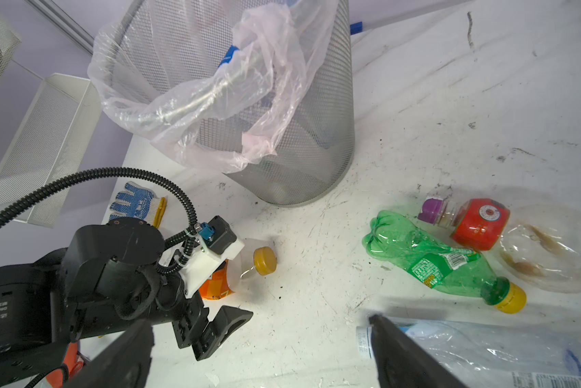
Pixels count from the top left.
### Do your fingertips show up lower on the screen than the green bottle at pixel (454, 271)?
yes

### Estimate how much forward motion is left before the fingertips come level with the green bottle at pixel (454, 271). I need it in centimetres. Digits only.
12

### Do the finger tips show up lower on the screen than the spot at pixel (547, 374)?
no

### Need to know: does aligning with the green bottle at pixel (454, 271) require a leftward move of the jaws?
no

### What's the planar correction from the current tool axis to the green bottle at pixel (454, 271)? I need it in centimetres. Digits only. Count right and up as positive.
(21, -9)

